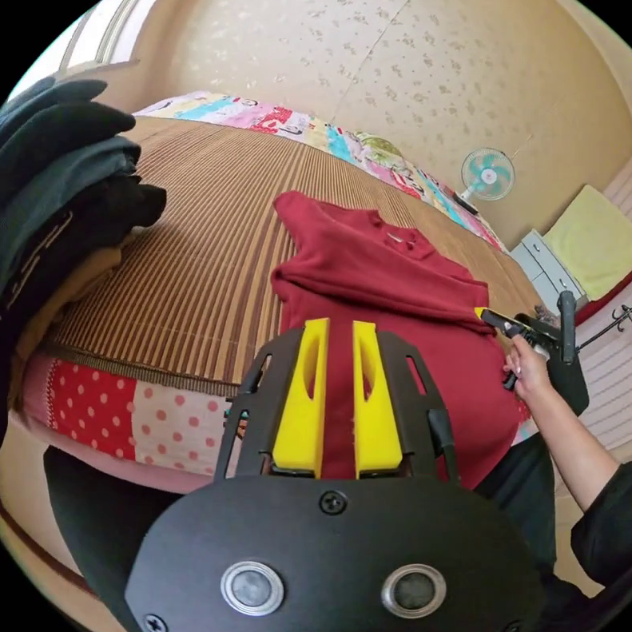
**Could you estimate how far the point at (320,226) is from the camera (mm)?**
350 mm

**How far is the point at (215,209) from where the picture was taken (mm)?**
383 mm

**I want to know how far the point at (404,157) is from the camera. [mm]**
1528 mm

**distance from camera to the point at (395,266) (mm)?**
444 mm

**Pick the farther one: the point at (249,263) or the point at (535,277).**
the point at (535,277)

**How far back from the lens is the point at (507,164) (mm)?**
1073 mm

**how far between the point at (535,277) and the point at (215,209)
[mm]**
2976 mm

